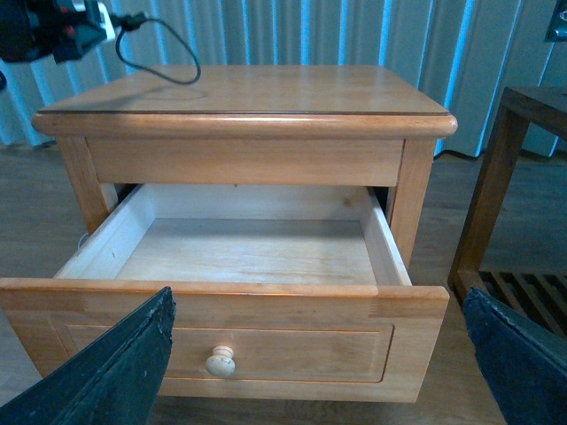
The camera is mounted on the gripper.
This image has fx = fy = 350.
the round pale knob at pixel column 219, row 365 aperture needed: 2.3cm
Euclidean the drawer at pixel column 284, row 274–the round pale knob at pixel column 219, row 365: 18.0cm
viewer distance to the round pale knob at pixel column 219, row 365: 29.7cm
